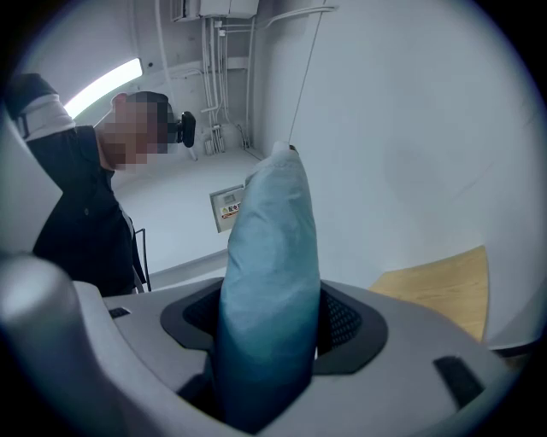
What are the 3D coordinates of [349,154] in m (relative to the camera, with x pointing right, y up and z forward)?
(0.456, 0.376, 0.672)

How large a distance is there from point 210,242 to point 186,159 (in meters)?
1.49

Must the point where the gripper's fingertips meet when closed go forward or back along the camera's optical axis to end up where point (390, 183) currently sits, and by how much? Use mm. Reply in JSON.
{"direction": "forward", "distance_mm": 398}

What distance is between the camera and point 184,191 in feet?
4.90

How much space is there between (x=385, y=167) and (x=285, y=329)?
2.501ft

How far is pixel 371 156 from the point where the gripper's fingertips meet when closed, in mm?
776

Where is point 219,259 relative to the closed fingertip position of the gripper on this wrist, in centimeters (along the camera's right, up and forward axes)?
(-60.0, -43.6, 123.4)

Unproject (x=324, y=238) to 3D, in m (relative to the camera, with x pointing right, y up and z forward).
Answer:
(0.492, -0.217, 1.196)

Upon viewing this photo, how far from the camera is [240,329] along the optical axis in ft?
0.22

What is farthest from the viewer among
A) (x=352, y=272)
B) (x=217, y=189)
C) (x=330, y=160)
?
(x=217, y=189)

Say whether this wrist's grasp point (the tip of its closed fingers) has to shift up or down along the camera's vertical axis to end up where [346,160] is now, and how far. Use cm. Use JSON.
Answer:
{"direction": "up", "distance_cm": 40.4}

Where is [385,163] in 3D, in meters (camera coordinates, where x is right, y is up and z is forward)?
(0.547, 0.260, 0.492)

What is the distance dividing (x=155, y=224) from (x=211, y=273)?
0.91 metres

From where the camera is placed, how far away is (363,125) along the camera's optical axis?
512mm

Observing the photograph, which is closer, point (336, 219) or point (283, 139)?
point (336, 219)

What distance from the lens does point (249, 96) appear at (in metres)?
1.31

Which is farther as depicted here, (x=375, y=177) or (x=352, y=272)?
(x=352, y=272)

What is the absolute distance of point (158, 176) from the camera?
1.56 m

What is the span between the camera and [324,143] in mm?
821

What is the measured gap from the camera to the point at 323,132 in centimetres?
78.0

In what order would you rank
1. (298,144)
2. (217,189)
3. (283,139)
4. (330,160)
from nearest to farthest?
1. (330,160)
2. (298,144)
3. (283,139)
4. (217,189)

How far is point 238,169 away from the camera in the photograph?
1.74 metres

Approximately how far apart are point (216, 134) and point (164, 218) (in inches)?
53.63

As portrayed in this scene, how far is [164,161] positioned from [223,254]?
5.762 feet

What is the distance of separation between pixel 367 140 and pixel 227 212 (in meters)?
1.46

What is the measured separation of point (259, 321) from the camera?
0.07 meters

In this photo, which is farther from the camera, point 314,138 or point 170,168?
point 170,168
